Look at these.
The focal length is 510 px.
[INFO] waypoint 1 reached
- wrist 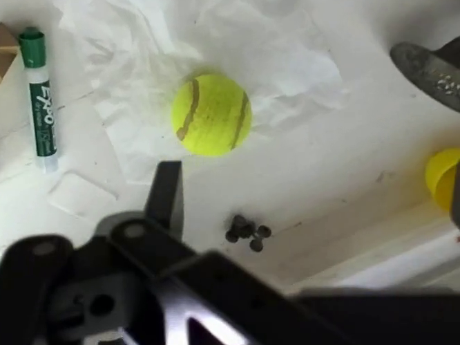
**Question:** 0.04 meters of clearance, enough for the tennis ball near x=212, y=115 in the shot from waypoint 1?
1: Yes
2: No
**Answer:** 2

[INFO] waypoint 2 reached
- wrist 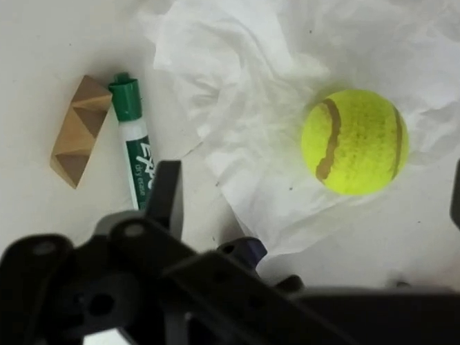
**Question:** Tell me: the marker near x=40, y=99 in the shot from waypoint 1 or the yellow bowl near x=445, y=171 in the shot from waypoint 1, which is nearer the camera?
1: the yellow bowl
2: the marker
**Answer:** 2

